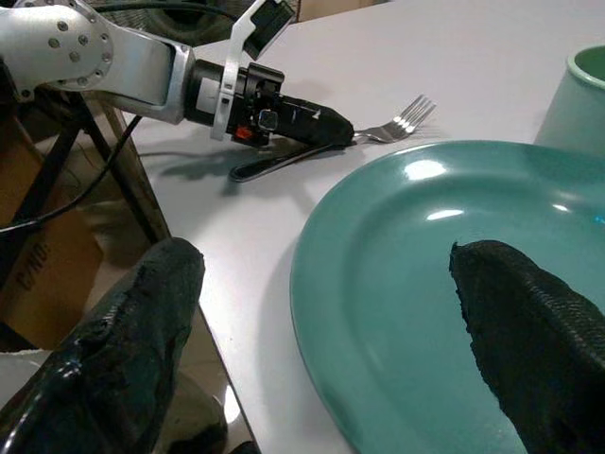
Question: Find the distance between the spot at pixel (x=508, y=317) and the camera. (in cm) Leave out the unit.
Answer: 7.5

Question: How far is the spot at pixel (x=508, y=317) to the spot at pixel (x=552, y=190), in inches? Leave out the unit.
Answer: 8.7

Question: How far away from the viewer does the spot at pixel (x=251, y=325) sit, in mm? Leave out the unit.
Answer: 211

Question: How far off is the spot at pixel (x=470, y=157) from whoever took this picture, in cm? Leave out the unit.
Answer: 26.3

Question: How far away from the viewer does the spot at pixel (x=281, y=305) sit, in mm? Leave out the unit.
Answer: 219

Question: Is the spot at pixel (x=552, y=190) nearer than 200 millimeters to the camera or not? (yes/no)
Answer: No

